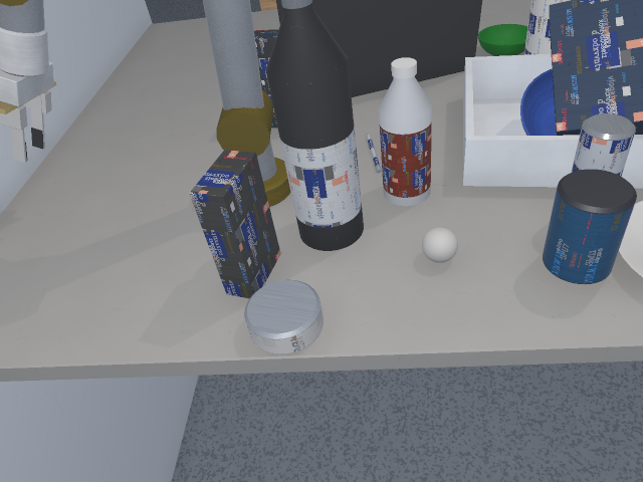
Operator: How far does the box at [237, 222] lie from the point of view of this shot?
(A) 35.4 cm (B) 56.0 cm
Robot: B
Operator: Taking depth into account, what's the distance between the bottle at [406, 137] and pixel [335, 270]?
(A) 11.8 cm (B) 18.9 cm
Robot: B
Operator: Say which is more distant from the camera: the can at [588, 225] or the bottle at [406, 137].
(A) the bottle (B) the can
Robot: A
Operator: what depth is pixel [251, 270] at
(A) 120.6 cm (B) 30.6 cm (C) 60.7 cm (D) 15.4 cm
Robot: C
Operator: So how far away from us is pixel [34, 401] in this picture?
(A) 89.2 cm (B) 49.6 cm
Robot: A
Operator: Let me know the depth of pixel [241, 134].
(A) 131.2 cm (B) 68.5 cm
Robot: B
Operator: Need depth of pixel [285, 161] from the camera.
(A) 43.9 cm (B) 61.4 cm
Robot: B
